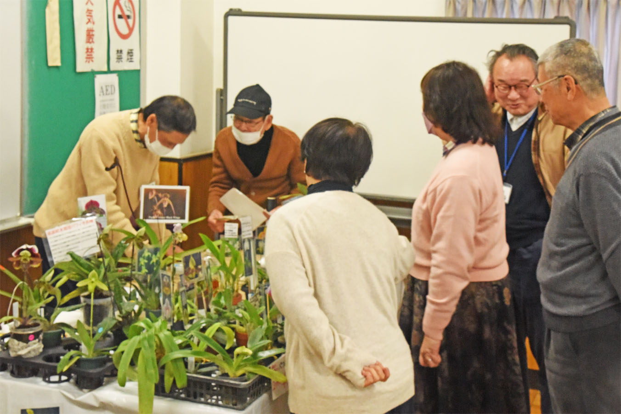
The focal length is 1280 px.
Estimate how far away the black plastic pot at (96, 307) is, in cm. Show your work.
Opposite edges: (97, 290), (97, 326)
True span ≈ 10.7 cm
Span in the image = 326 − 290 = 36 px
Distance from the camera = focal length × true span / span in the image = 1280 × 10.7 / 36 = 380.4 cm
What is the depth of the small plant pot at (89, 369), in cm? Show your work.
Opposite edges: (72, 372), (105, 372)
True span ≈ 9.2 cm
Span in the image = 105 − 72 = 33 px
Distance from the camera = focal length × true span / span in the image = 1280 × 9.2 / 33 = 356.8 cm
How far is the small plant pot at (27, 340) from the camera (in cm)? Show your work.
Opposite edges: (6, 342), (42, 342)
True span ≈ 10.4 cm
Span in the image = 42 − 6 = 36 px
Distance from the camera = focal length × true span / span in the image = 1280 × 10.4 / 36 = 369.8 cm
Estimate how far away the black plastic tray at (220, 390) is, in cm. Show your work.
Opposite edges: (155, 385), (270, 390)
True span ≈ 32.6 cm
Span in the image = √((270 − 155)² + (390 − 385)²) = 115 px
Distance from the camera = focal length × true span / span in the image = 1280 × 32.6 / 115 = 362.9 cm
